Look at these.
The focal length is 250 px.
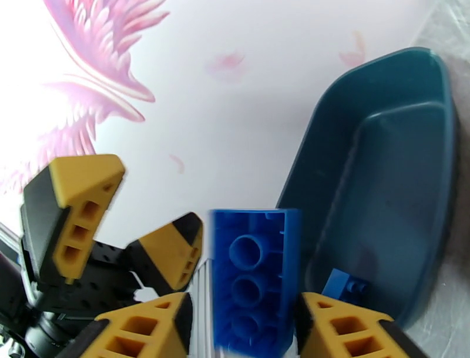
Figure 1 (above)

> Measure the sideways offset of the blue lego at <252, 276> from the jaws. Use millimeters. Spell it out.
Right by two millimetres
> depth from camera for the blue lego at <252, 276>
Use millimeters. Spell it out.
Eighty-eight millimetres
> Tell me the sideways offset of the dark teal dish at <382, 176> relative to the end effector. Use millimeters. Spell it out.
Right by one hundred thirty-four millimetres
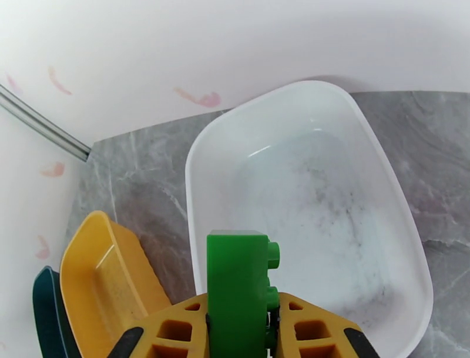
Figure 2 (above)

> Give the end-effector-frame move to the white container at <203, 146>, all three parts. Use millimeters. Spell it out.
Left by thirty-nine millimetres / up by four millimetres / forward by one hundred seventy-one millimetres
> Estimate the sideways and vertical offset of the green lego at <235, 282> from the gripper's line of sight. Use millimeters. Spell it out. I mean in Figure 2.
Left by four millimetres / up by twenty-four millimetres
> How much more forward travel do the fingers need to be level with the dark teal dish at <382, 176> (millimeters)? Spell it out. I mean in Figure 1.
One hundred thirty-one millimetres
